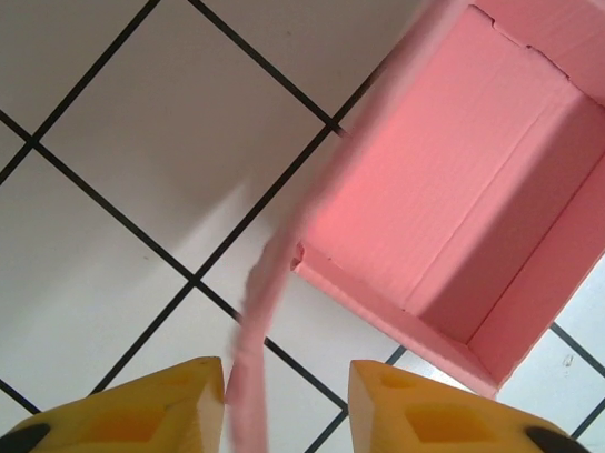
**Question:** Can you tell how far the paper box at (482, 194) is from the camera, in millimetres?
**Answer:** 221

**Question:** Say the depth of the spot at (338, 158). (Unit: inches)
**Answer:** 8

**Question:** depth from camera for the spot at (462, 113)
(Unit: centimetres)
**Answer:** 22

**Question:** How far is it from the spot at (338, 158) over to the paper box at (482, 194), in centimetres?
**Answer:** 7

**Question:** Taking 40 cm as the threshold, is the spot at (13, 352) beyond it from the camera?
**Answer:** No.

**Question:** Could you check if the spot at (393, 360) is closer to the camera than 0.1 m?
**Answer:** No.

